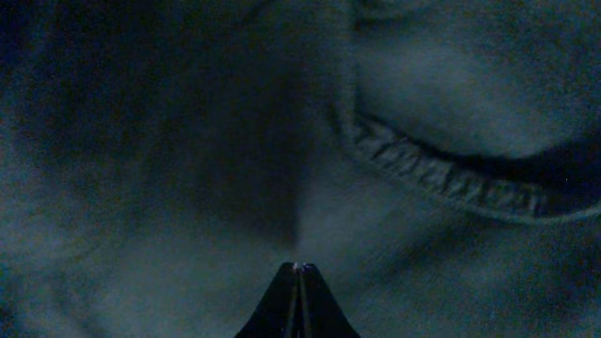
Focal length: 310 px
**How far is the spot at (314, 132) from me, looking through this camera? No need to be exact.**
10 cm

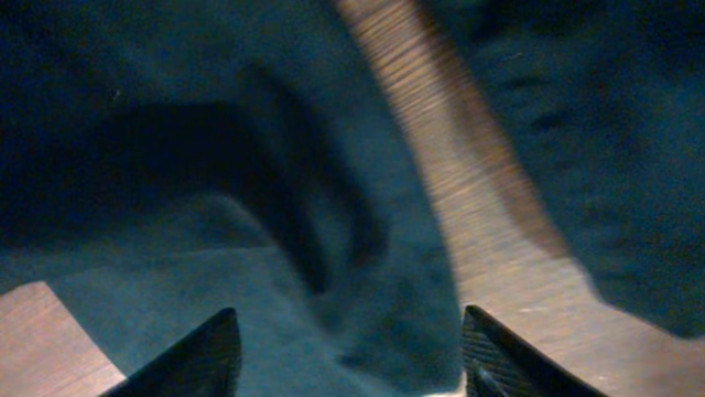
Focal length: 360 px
**How far is the spot at (392, 35) from me, looking through this camera? No need to be exact.**
11 cm

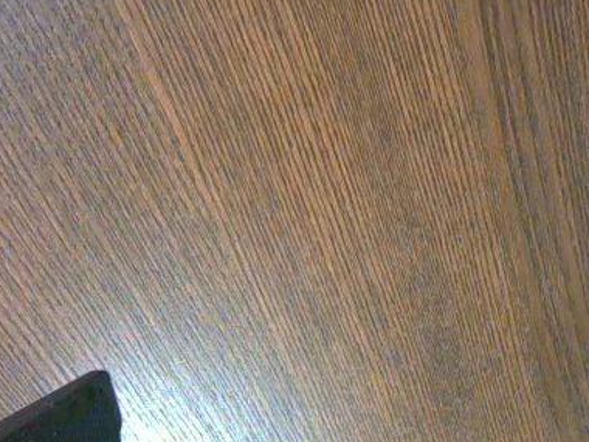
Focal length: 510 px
**How far is the spot at (25, 141) from me, looking through this camera? No need to be exact.**
16 cm

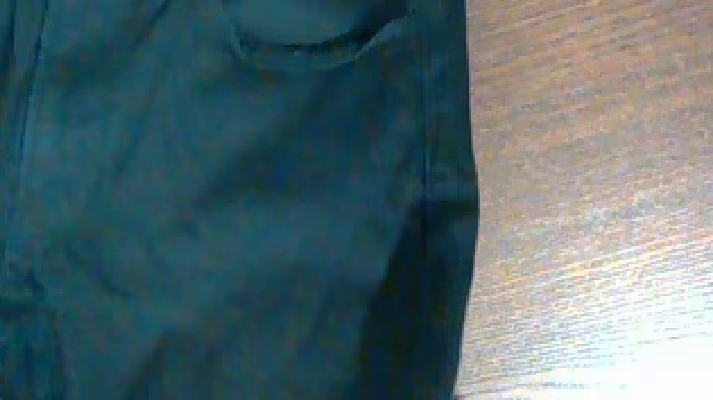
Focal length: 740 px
**How far is the spot at (399, 367) from me, looking through this camera? No need to be exact.**
34 cm

